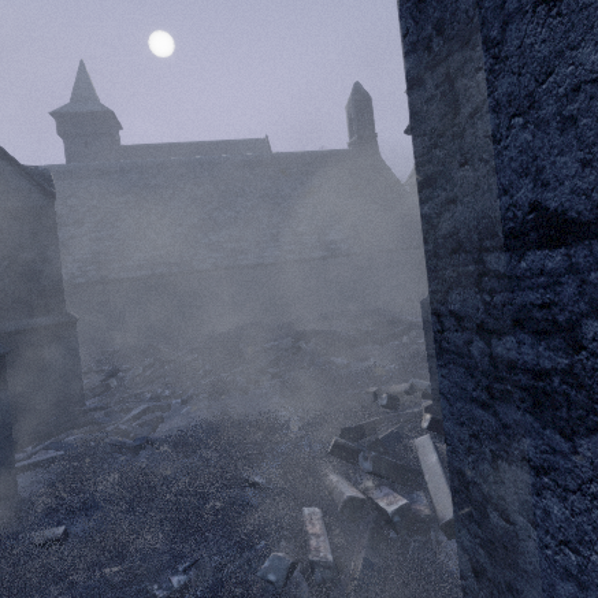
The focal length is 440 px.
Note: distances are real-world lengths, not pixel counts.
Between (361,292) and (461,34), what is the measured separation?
729 inches

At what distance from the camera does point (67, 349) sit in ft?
30.0

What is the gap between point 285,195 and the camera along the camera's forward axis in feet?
73.8

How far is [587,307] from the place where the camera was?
1.52 meters

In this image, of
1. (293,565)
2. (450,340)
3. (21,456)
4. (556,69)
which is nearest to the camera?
(556,69)

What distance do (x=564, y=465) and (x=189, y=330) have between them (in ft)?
59.3

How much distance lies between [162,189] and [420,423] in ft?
63.6

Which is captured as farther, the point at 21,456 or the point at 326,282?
the point at 326,282

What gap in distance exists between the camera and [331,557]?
4188 millimetres

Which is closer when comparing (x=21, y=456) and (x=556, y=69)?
(x=556, y=69)

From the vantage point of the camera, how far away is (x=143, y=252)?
62.7 ft

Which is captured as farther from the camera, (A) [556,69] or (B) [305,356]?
(B) [305,356]

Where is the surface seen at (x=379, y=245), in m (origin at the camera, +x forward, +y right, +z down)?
(20.29, 3.85, -2.60)

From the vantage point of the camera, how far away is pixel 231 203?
21758mm

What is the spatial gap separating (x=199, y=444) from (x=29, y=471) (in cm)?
247

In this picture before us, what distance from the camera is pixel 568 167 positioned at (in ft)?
4.87

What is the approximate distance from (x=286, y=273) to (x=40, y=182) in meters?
11.8

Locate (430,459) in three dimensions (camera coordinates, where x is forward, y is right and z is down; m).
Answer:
(5.50, 1.62, 1.92)

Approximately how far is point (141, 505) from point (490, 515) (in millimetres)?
4656

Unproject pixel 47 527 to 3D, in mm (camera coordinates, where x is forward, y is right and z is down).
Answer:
(5662, -2947, 2646)

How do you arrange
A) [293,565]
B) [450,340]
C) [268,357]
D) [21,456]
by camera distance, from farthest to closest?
1. [268,357]
2. [21,456]
3. [293,565]
4. [450,340]

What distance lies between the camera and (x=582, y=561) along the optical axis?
1.78 m

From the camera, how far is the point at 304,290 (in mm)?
19767
